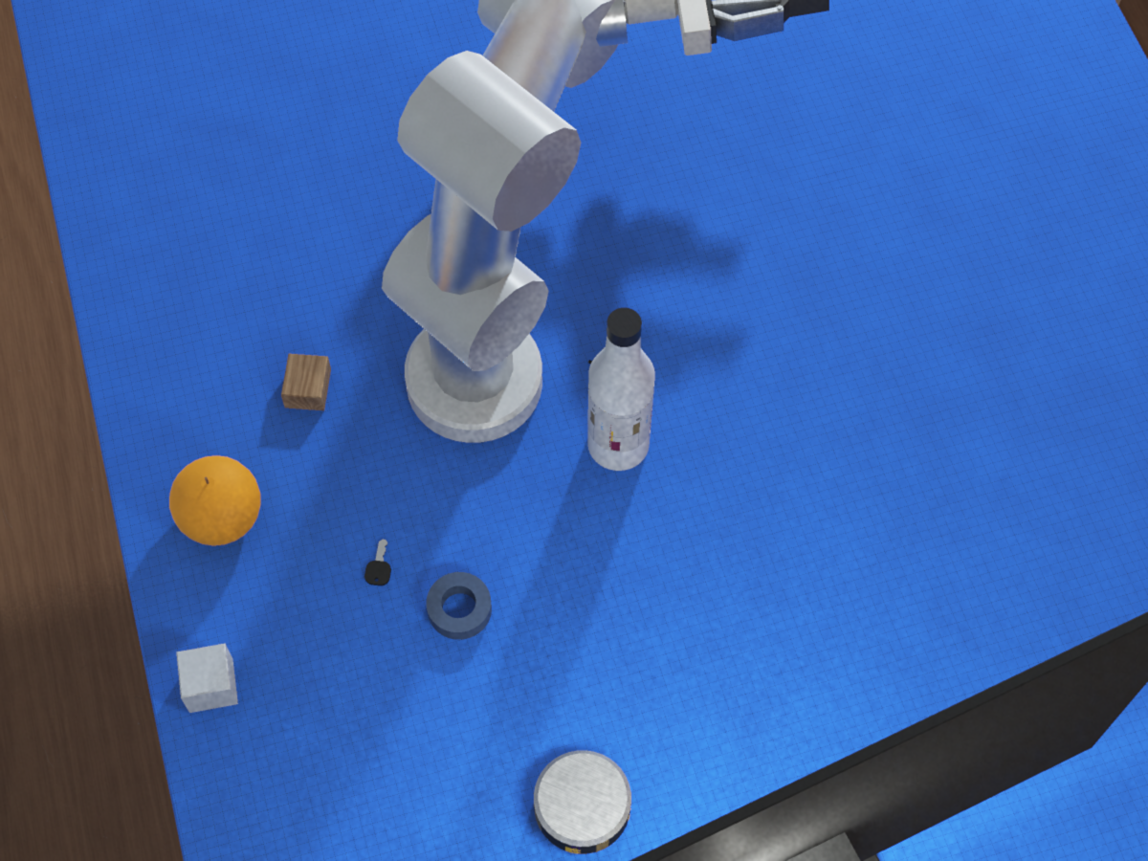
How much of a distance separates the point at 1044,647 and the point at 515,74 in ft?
2.326

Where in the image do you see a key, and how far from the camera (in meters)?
(378, 567), 1.711 meters

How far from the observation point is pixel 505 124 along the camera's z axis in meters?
1.441

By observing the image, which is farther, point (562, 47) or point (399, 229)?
point (399, 229)

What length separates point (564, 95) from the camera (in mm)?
1964

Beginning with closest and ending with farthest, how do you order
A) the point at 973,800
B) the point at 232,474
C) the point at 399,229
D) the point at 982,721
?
the point at 982,721
the point at 973,800
the point at 232,474
the point at 399,229

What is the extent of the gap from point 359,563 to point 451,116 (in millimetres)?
471

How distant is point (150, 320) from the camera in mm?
1837

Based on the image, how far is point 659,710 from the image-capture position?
5.417 feet

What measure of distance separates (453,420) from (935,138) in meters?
0.613

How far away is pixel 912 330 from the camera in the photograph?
1.831 metres

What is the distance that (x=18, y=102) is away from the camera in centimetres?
280.6

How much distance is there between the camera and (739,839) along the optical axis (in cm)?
117.5

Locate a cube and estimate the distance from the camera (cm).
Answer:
(207,677), 161.9 cm

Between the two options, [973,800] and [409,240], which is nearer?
[973,800]

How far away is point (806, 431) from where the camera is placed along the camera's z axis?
177.9cm

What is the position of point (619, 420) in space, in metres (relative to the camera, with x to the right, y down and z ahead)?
(0.041, -0.009, 1.666)

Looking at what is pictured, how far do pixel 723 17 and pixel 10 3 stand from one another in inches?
61.51

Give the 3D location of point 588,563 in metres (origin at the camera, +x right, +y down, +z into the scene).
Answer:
(0.014, 0.126, 1.716)
